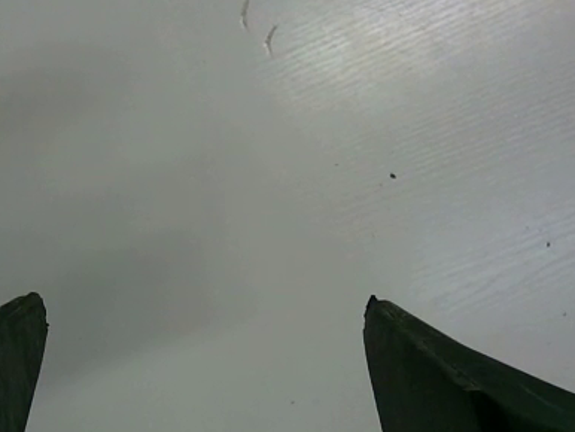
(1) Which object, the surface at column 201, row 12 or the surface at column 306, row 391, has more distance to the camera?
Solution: The surface at column 306, row 391.
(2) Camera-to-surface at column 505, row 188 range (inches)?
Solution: 12.5 inches.
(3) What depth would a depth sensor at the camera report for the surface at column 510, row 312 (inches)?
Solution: 13.1 inches.
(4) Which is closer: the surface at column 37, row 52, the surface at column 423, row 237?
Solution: The surface at column 37, row 52.
